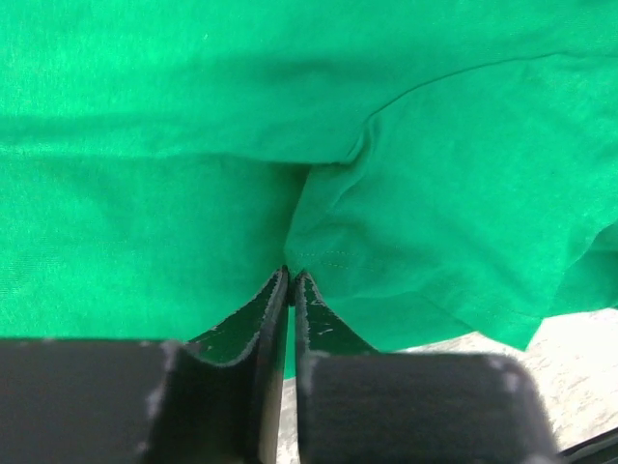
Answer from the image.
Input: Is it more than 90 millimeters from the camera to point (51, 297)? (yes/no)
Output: yes
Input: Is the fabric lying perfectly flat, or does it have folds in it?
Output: It has folds
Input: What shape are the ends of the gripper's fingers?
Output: Tapered to narrow tips
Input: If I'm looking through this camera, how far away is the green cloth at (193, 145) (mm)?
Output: 134 millimeters
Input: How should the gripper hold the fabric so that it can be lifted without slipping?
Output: Pinch a raised fold firmly
